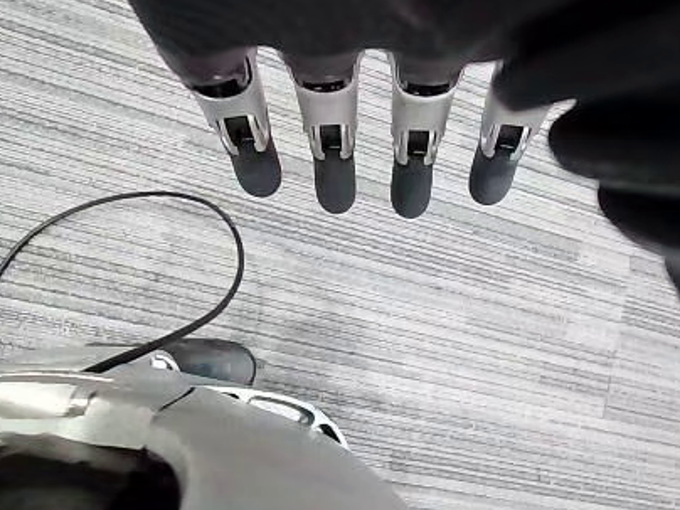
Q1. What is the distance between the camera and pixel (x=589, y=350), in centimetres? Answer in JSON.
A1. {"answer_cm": 66.1}

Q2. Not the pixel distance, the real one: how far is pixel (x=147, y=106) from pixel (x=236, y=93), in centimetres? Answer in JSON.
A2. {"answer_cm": 53.3}

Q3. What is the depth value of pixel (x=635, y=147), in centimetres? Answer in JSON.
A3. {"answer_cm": 6.6}

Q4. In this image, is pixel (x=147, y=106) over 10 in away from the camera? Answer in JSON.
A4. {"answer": true}

